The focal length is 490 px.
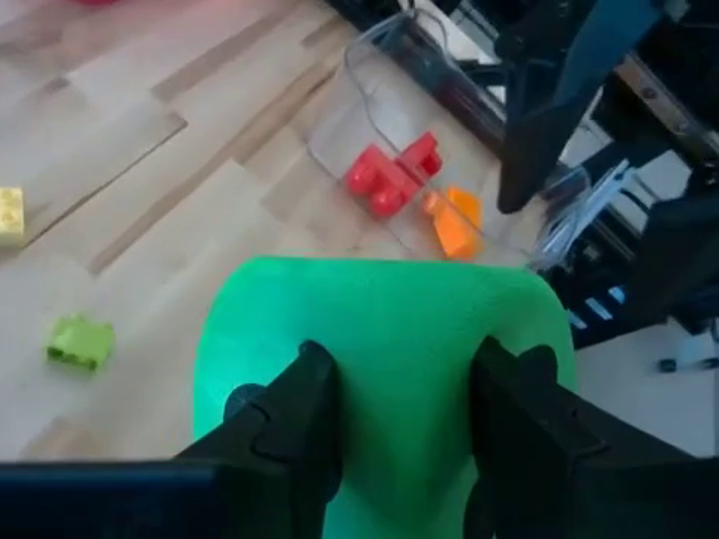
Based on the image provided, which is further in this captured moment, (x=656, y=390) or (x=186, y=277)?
(x=656, y=390)

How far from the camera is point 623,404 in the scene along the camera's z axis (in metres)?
1.875

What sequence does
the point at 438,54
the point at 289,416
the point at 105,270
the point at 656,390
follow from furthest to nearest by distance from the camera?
the point at 656,390, the point at 438,54, the point at 105,270, the point at 289,416

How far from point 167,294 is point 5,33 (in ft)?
0.781

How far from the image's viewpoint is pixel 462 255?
492mm

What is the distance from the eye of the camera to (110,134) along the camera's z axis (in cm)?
37.2

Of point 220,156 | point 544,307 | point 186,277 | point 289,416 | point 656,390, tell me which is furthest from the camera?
point 656,390

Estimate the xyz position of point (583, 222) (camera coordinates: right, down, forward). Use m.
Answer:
(0.257, -0.054, 0.558)

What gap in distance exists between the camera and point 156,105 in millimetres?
404

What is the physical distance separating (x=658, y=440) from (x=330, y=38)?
1.893 feet

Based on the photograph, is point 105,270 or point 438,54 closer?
point 105,270

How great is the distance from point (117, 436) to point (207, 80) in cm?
31.4

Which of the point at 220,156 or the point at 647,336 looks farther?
the point at 647,336

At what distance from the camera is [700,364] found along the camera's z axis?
2264 millimetres

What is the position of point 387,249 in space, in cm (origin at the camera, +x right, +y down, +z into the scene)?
(2.6, -1.9, 46.2)

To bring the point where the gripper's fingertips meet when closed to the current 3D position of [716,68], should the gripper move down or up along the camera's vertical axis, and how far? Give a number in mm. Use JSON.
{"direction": "up", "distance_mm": 93}

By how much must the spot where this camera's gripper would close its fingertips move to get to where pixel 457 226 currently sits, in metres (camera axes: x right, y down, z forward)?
(0.087, -0.062, 0.370)

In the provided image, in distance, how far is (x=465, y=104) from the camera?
60.2 centimetres

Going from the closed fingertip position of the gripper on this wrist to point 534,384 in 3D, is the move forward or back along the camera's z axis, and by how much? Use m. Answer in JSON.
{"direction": "back", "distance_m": 0.029}

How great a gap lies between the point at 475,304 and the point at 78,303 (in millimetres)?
298

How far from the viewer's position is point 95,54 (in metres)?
0.395

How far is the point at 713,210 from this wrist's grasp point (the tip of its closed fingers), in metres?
0.159

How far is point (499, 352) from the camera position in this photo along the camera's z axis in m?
0.096

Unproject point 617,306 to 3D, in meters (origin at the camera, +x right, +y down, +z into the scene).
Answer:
(0.363, 0.052, 0.680)

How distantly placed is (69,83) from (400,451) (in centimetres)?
41.1

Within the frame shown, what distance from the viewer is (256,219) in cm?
40.6

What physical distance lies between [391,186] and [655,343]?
217.8 cm
